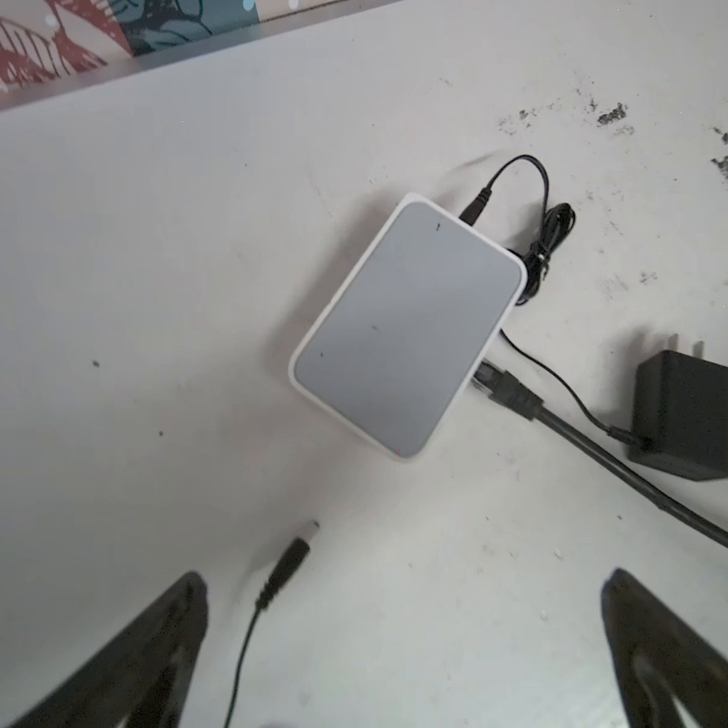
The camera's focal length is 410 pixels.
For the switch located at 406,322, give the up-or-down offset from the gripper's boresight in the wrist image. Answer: The gripper's vertical error to the switch located at 406,322, expressed in its own frame, is 0.7 inches up.
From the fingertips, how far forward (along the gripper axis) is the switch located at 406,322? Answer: The forward offset of the switch located at 406,322 from the gripper's fingertips along the approach axis is 4.2 inches.
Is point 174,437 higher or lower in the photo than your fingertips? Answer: In the photo, point 174,437 appears higher than the fingertips.
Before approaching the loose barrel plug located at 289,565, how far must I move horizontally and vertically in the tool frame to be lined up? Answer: Aligning the claw with the loose barrel plug located at 289,565 in the end effector's frame takes 1.7 inches left and 2.2 inches down.
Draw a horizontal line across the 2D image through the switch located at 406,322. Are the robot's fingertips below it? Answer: Yes.
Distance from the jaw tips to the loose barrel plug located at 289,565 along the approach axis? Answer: The axial distance from the jaws to the loose barrel plug located at 289,565 is 2.0 inches.
